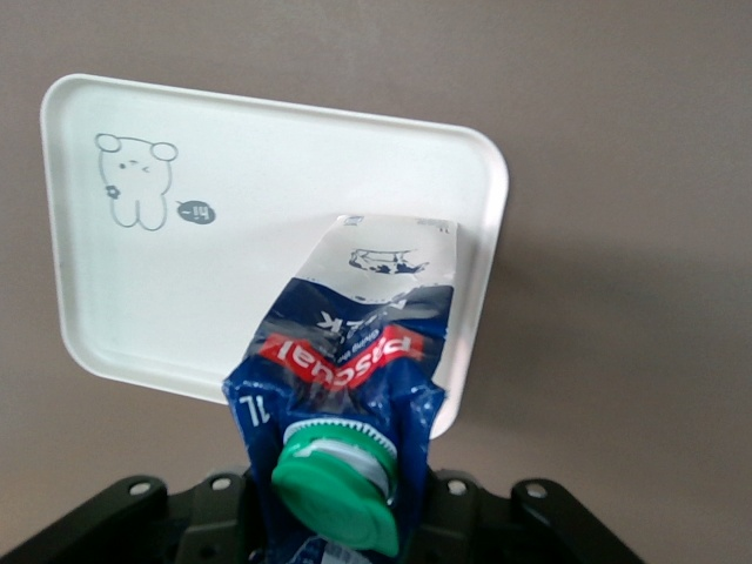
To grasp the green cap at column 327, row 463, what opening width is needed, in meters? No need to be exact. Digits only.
0.03
